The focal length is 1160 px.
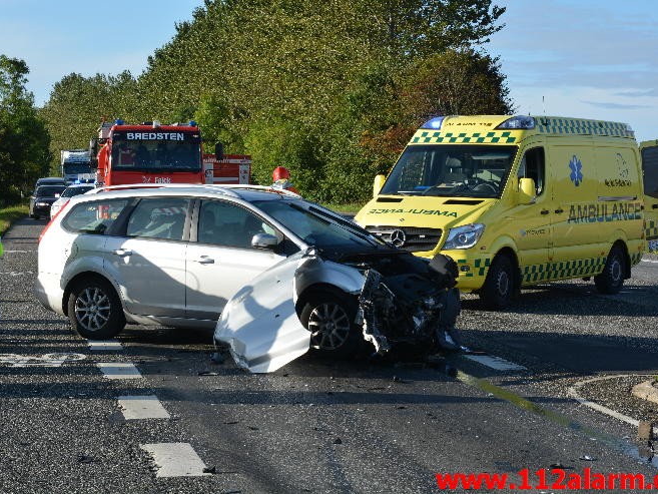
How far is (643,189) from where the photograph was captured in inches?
716

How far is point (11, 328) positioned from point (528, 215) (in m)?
6.56

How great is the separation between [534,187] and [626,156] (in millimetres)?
3327

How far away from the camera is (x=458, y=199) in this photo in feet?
48.1

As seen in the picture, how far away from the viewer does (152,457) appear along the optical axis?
22.3 feet

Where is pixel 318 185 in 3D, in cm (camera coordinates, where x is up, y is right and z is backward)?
(330, -54, -6284)

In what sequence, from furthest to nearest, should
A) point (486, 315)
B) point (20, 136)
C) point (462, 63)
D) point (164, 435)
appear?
point (20, 136) > point (462, 63) > point (486, 315) > point (164, 435)

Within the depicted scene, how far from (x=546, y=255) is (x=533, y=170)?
112 centimetres

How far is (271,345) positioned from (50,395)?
194 centimetres

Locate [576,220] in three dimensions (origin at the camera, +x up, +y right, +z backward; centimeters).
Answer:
(36, 338, -1593)

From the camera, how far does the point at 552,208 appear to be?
1537 centimetres

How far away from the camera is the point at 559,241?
51.1ft

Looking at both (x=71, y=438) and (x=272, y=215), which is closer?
(x=71, y=438)

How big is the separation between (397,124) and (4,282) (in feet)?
122

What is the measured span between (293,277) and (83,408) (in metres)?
2.46

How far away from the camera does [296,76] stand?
65112 millimetres

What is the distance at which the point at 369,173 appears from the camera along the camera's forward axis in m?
57.3

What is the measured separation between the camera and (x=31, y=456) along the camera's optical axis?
22.4 ft

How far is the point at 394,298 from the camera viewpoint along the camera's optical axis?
9.85 m

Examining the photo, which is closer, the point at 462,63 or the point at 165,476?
the point at 165,476

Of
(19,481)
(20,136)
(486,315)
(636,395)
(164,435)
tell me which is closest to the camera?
(19,481)

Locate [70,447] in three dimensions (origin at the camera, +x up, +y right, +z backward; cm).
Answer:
(-122, -157, -705)

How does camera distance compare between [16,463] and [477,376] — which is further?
[477,376]
